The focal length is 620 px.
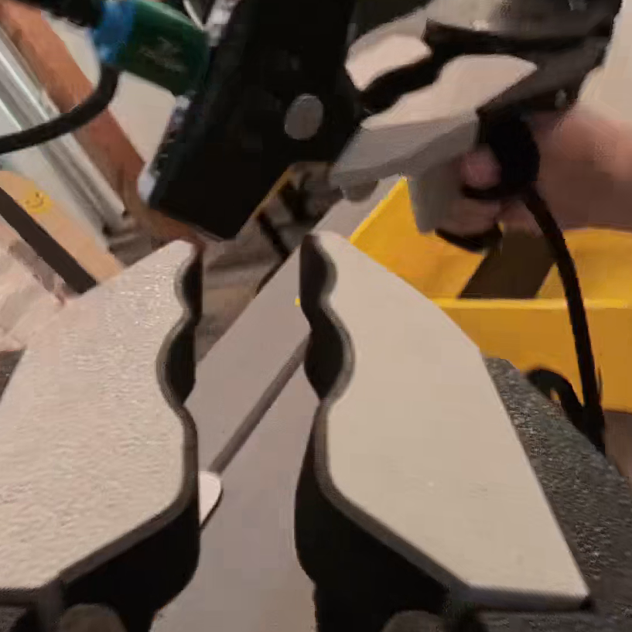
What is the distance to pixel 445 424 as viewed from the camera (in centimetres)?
8.5

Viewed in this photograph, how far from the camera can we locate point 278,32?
0.17 metres

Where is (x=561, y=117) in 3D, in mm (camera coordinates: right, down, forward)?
(109, -91, 291)

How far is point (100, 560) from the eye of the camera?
0.211 ft

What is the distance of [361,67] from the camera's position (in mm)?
255

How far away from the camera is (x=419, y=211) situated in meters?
0.25

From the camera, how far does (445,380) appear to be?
0.09m

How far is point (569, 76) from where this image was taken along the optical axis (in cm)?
23.2

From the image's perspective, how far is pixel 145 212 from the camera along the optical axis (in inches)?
126.59

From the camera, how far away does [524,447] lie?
83 millimetres
